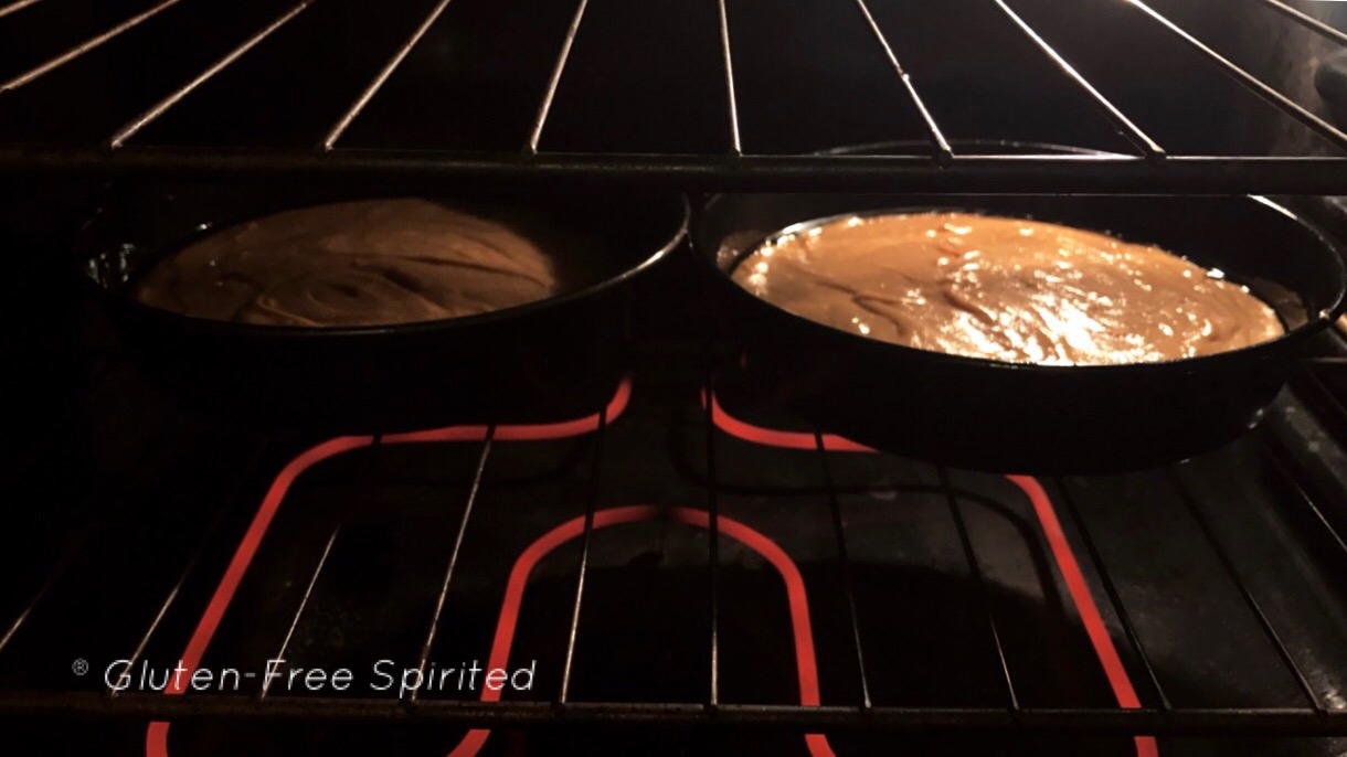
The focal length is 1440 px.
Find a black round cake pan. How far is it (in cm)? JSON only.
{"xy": [379, 358], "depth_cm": 55.5}
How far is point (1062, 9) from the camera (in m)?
0.745
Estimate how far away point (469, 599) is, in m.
0.697
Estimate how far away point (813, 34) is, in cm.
75.9
